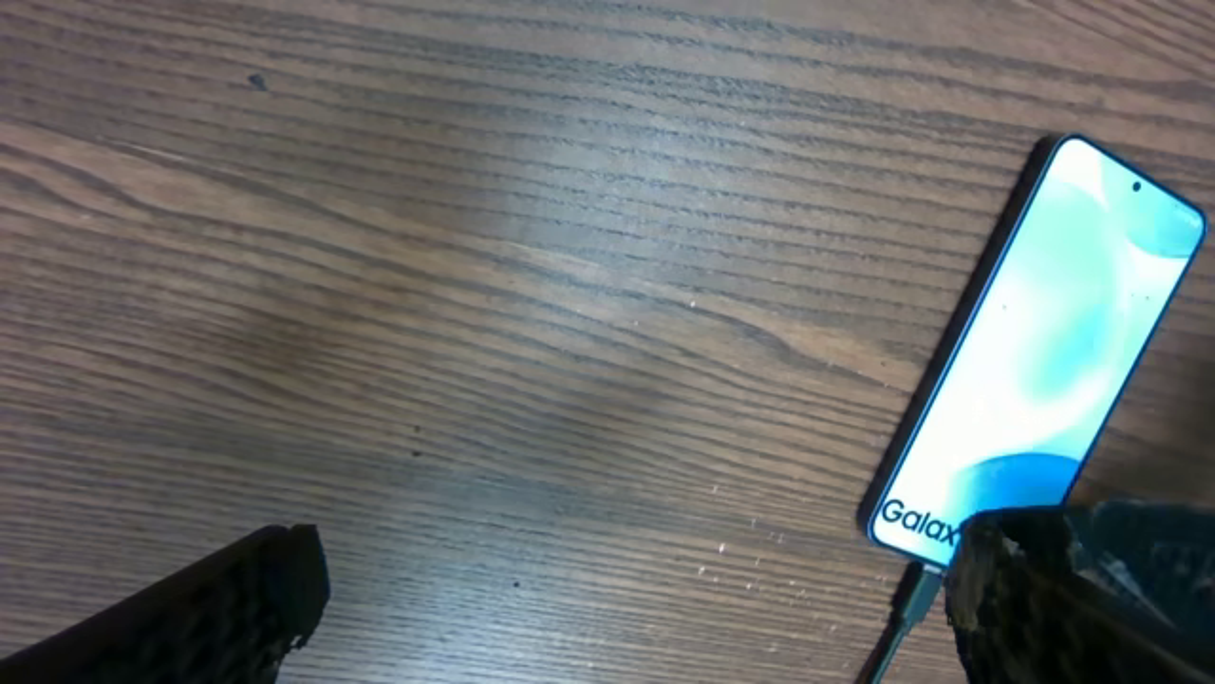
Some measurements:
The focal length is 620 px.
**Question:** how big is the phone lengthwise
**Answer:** 15.8cm

